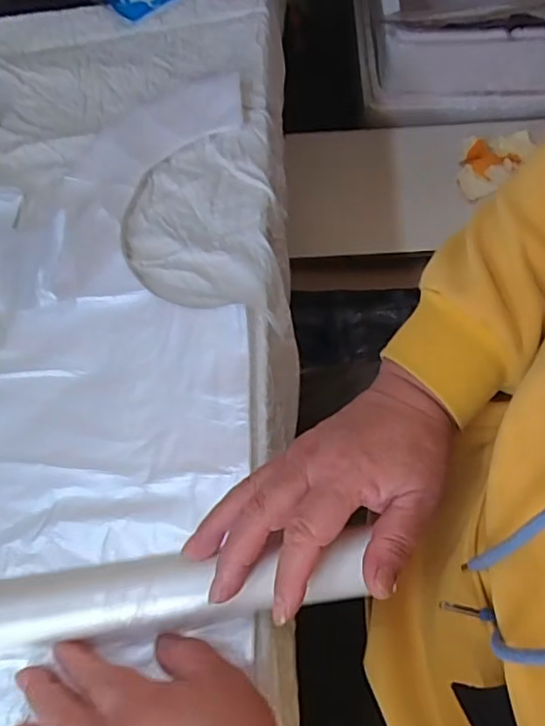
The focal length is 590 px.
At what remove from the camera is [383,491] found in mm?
310

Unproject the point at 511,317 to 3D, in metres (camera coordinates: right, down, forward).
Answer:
(0.140, -0.026, 0.322)

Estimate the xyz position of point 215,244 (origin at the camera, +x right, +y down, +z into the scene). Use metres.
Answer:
(-0.040, -0.095, 0.489)

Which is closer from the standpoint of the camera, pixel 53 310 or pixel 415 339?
pixel 415 339

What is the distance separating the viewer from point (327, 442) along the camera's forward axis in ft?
1.07

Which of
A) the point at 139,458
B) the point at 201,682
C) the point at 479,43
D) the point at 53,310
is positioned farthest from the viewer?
the point at 479,43

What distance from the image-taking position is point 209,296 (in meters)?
0.47

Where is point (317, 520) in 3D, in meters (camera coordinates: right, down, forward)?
(0.026, 0.082, 0.304)

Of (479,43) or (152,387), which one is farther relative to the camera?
(479,43)

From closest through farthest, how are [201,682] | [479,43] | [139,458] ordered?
[201,682]
[139,458]
[479,43]

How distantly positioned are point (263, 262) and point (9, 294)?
0.655ft

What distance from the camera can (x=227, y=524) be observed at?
0.34 m

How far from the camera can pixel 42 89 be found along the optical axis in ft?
2.00

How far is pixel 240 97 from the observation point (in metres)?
0.55

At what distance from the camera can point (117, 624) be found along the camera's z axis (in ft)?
1.15

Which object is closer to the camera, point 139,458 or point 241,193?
point 139,458

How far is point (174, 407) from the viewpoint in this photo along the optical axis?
16.92 inches

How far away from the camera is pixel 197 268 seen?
1.581 feet

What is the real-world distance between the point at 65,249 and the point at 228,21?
308 mm

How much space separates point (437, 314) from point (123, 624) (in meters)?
0.26

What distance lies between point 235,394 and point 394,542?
0.17m

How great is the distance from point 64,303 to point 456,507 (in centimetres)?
32.8
